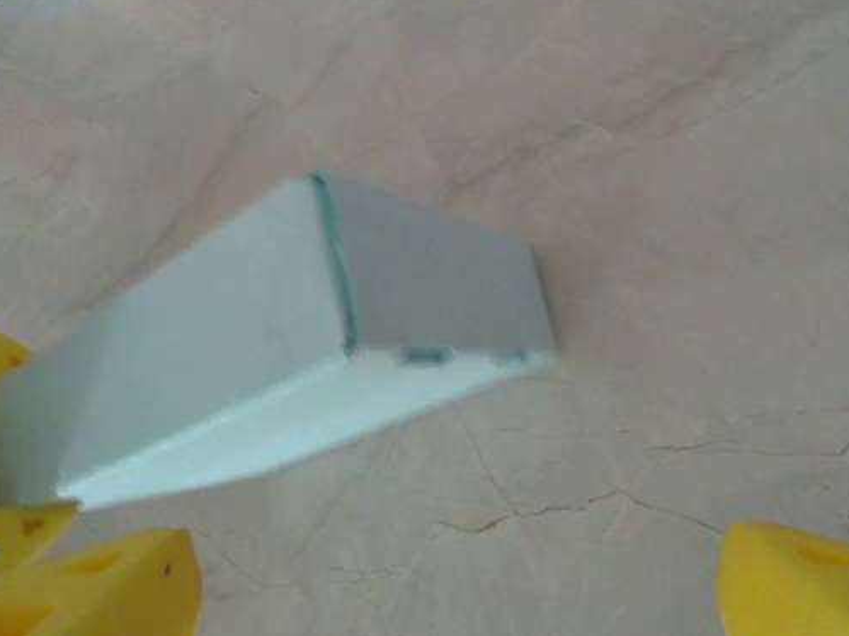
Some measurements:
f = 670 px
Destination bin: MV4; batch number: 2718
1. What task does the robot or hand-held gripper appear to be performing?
The gripper appears to be handling a pale box above or on a stone-like surface.
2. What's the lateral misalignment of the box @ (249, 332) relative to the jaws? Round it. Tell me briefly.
Estimate: 5 centimeters left.
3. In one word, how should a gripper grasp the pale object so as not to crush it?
Gently
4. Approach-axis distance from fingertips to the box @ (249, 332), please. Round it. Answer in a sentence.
I'd say 6 centimeters.
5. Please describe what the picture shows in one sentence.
The picture shows a pale, angular box with worn teal edges against a beige, marble-like surface with thin cracks or veins, with yellow gripper fingers visible at the edges.
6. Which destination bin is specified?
Bin MV4
